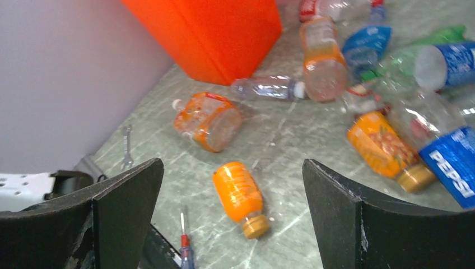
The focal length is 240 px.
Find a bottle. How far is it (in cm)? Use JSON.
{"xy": [238, 190], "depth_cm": 37.4}
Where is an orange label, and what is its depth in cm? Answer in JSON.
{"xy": [385, 151], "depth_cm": 31.7}
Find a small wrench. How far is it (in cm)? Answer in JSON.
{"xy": [127, 162], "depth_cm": 63.0}
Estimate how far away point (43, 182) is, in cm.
42.0
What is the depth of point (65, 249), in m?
0.07
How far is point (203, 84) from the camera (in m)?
0.68
